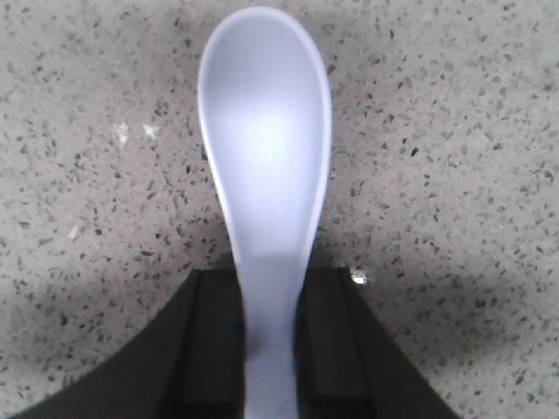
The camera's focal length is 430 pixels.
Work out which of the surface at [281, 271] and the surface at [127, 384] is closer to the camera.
the surface at [127, 384]
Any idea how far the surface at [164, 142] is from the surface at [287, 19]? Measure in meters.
about 0.048 meters
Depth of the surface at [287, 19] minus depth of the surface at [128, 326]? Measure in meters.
about -0.021 meters
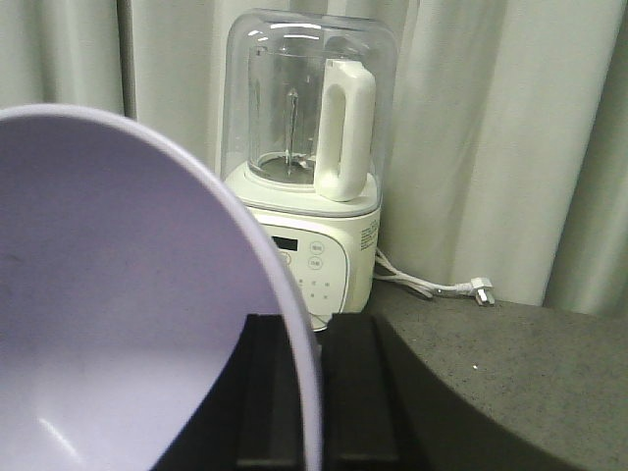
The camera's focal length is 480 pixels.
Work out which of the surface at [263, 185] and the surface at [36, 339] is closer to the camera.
the surface at [36, 339]
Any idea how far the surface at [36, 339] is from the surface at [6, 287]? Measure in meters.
about 0.020 meters
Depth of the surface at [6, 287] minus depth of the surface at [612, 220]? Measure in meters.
about -0.512 meters
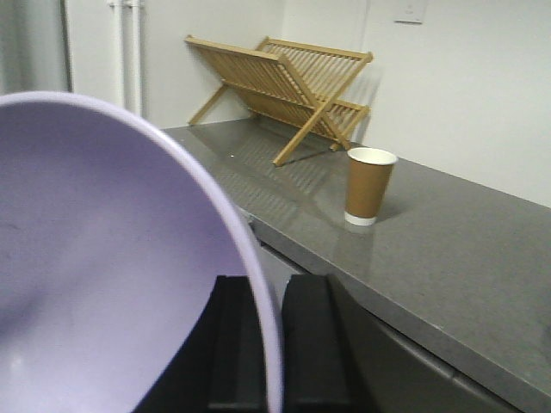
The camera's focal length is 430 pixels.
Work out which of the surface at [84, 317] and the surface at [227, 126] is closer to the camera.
the surface at [84, 317]
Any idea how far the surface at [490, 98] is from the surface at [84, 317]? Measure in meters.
about 1.086 meters
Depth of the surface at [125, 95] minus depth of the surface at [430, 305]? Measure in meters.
about 0.594 meters
